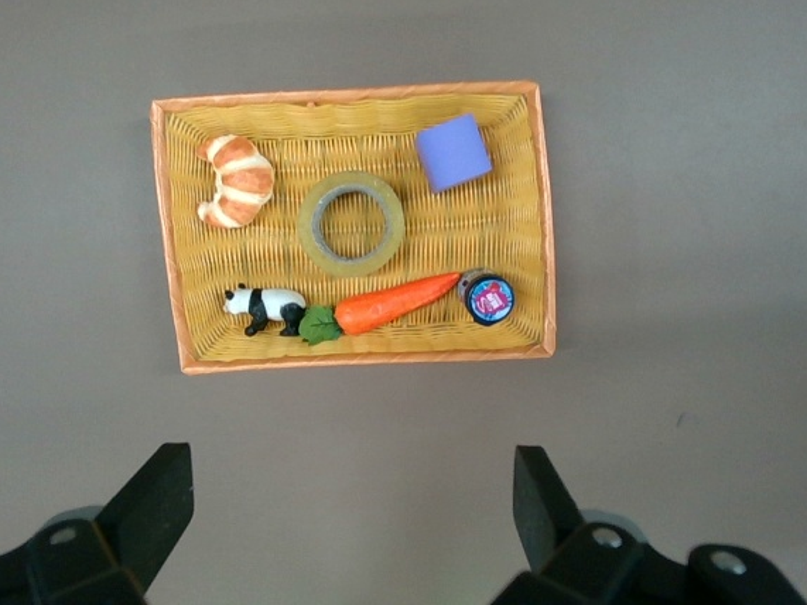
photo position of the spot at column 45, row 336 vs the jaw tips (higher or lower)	Higher.
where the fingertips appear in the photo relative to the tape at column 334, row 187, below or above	Below.
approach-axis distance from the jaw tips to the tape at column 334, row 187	0.423m.
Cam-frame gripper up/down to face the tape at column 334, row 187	Up.
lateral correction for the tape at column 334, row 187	Left.
